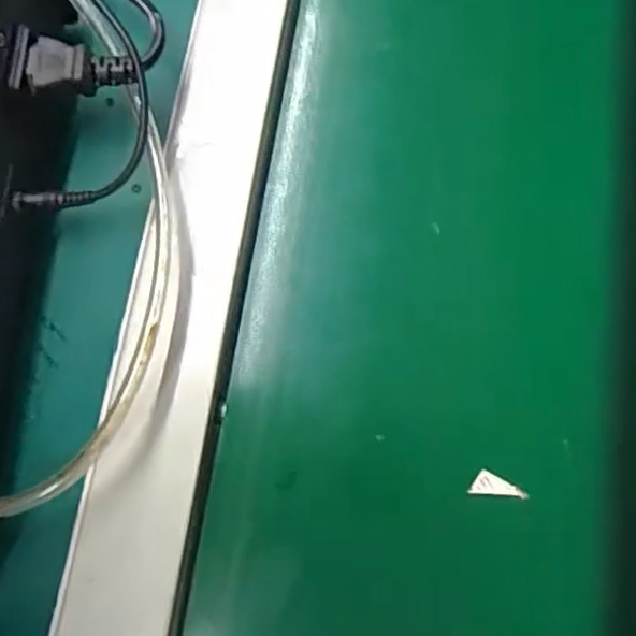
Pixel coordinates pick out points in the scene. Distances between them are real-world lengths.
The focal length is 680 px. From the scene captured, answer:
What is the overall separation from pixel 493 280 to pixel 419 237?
0.532 ft

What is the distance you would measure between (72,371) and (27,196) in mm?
74

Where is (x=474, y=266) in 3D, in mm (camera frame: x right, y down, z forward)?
(280, -95, 1192)

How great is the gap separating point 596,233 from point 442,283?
28.9 cm

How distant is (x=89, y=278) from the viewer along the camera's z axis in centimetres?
30.7

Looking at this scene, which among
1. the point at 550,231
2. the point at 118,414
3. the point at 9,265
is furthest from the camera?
the point at 550,231

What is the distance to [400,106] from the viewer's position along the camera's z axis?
4.328 feet

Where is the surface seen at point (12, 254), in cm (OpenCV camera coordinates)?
(-12.5, -2.9, 29.9)

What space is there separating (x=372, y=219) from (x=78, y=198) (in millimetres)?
1034

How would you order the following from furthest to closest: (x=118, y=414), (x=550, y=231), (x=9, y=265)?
(x=550, y=231) > (x=9, y=265) > (x=118, y=414)

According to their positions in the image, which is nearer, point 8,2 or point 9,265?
point 8,2

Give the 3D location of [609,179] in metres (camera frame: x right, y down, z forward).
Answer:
(0.466, -0.221, 1.026)

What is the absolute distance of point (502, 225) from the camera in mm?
1144

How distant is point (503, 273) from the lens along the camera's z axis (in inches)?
45.59

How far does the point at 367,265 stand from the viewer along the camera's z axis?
1.271 metres

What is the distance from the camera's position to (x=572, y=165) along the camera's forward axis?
107.5 centimetres

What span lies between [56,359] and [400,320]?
96.8 cm

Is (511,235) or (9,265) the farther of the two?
(511,235)

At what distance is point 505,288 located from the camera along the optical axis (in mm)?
1181

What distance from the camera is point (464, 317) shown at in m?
1.199

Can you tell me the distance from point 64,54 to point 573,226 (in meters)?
0.952

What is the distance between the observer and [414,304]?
1237 mm

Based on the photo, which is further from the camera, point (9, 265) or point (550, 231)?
point (550, 231)
